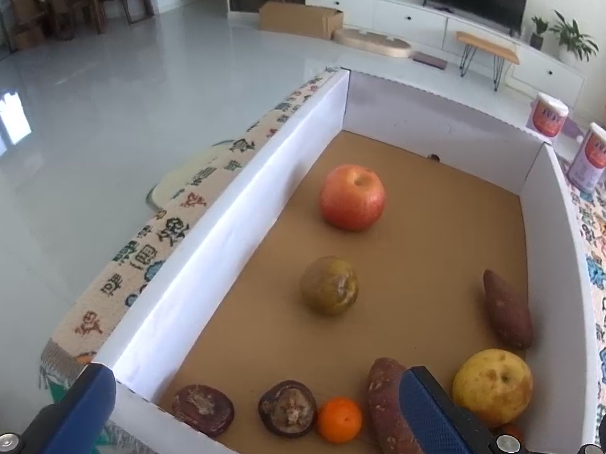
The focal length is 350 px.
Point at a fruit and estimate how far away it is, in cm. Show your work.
Pixel: (353, 194)
Edge pixels: (321, 188), (384, 207)
Size in the image = √((384 - 321)² + (207 - 188)²) = 66 px
Physical size ≈ 6.5 cm
Depth = focal length · physical size / size in the image = 350 · 6.5 / 66 = 34.5 cm
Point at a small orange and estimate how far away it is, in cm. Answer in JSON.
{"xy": [340, 419], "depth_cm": 22.1}
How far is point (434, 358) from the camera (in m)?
0.27
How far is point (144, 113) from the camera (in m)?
1.67
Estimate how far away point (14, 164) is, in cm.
148.3
